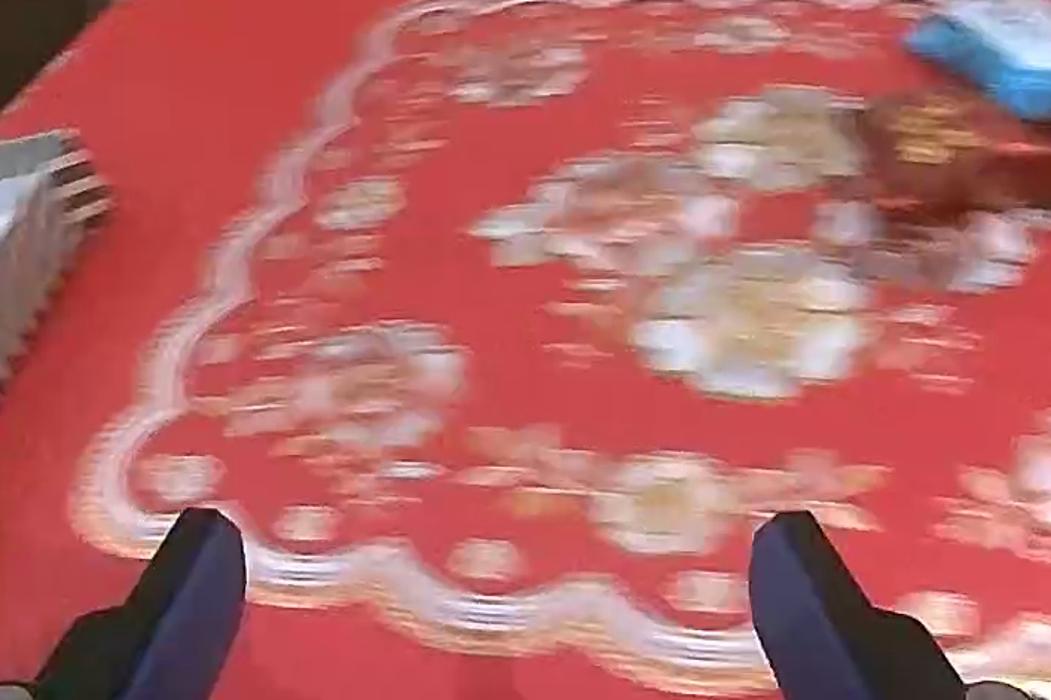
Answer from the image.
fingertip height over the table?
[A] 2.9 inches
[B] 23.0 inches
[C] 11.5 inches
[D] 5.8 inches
[A] 2.9 inches
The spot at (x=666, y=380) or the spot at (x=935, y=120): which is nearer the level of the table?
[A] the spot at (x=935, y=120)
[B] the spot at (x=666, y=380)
[B] the spot at (x=666, y=380)
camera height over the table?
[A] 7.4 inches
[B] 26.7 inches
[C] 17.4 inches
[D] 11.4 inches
[A] 7.4 inches
